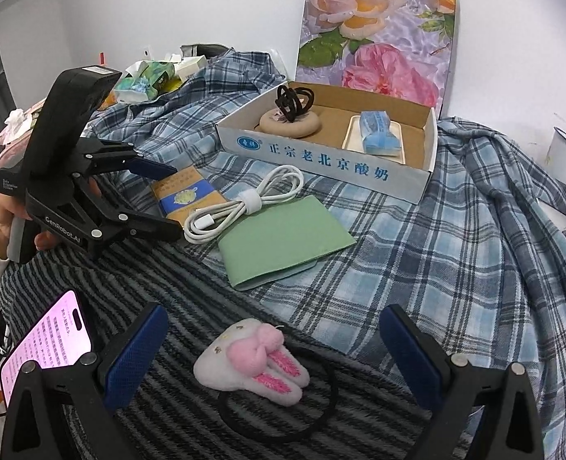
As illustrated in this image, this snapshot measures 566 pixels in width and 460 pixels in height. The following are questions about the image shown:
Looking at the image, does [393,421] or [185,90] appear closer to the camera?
[393,421]

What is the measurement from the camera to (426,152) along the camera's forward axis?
0.255 m

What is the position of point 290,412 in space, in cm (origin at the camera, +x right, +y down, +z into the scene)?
(0.4, 8.2, 9.2)

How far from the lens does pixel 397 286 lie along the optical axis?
16.0 centimetres

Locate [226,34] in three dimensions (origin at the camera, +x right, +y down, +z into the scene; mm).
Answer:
(-159, -578, 562)

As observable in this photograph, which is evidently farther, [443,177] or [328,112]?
[328,112]

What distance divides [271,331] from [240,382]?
0.028 m

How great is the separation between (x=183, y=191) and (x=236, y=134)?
0.096m

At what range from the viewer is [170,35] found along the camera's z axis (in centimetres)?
66.6

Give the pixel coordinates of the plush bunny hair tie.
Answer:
(252, 363)

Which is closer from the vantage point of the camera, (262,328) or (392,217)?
(262,328)

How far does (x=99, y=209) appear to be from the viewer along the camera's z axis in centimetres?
13.5

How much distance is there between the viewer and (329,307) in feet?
0.509

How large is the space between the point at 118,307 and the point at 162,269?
0.043m

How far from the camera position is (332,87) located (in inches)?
13.44

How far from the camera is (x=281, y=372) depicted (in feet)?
0.334

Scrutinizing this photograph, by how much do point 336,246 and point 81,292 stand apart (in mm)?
197

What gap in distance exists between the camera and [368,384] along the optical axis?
0.336 feet
